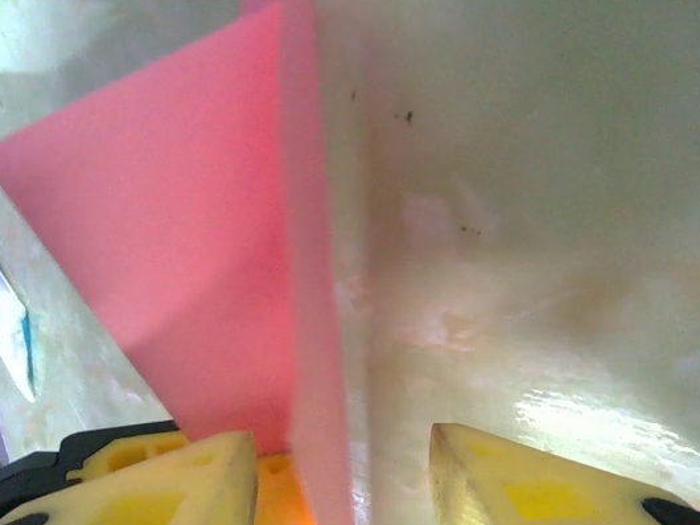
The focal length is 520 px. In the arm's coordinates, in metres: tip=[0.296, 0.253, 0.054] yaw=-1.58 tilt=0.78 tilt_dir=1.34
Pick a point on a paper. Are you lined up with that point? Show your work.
Paper: at (148, 185)
Going straight down, the gripper lands at: (465, 365)
Offset right in the picture ≈ -0.049 m
Offset up in the picture ≈ 0.045 m
Picture right, in the arm's axes = (cos(yaw), sin(yaw)) = (cos(-1.58), sin(-1.58)) = (-0.009, -1.000)
Picture up, in the arm's axes = (-sin(yaw), cos(yaw)) = (1.000, -0.009)
Move = offset right × picture right + offset up × picture up = -0.049 × (-0.009, -1.000) + 0.045 × (1.000, -0.009) = (0.045, 0.049) m
Target = tip + move = (0.296, 0.253) + (0.045, 0.049) = (0.341, 0.302) m
Distance to move = √(0.045² + 0.049²) = 0.067 m
Lined up (within 0.02 m)? 0.067 ≥ 0.02, so no
